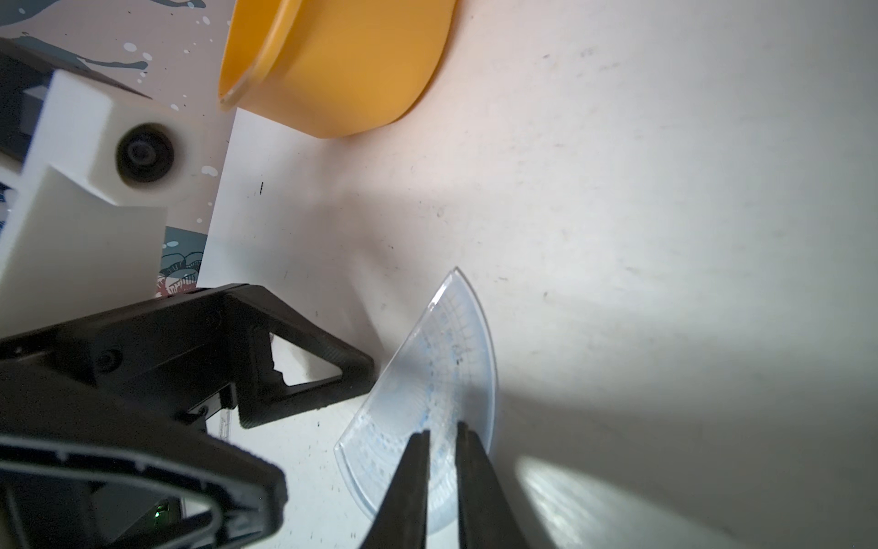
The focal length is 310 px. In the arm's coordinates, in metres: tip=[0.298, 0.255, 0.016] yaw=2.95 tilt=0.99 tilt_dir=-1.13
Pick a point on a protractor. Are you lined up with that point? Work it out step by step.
Protractor: pixel (441, 381)
Where the gripper would land, going straight down: (462, 442)
Gap right in the picture ≈ -0.008 m
Gap up in the picture ≈ 0.018 m
Picture right, in the arm's axes = (cos(yaw), sin(yaw)) = (cos(2.95), sin(2.95)) = (-0.982, 0.190)
Picture up, in the arm's axes = (-sin(yaw), cos(yaw)) = (-0.190, -0.982)
Move = gap right × picture right + gap up × picture up = -0.008 × (-0.982, 0.190) + 0.018 × (-0.190, -0.982) = (0.004, -0.019) m
New position = tip + move = (0.298, 0.255) + (0.004, -0.019) = (0.302, 0.236) m
Distance to move = √(0.004² + (-0.019)²) = 0.019 m
Lined up (within 0.02 m)? 0.019 < 0.02, so yes
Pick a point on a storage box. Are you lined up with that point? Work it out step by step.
Storage box: pixel (342, 66)
Where the gripper would land, going straight down: (462, 442)
Gap right in the picture ≈ -0.020 m
Gap up in the picture ≈ 0.126 m
Picture right, in the arm's axes = (cos(yaw), sin(yaw)) = (cos(2.95), sin(2.95)) = (-0.982, 0.190)
Picture up, in the arm's axes = (-sin(yaw), cos(yaw)) = (-0.190, -0.982)
Move = gap right × picture right + gap up × picture up = -0.020 × (-0.982, 0.190) + 0.126 × (-0.190, -0.982) = (-0.004, -0.128) m
New position = tip + move = (0.298, 0.255) + (-0.004, -0.128) = (0.294, 0.127) m
Distance to move = √((-0.004)² + (-0.128)²) = 0.128 m
Lined up (within 0.02 m)? 0.128 ≥ 0.02, so no
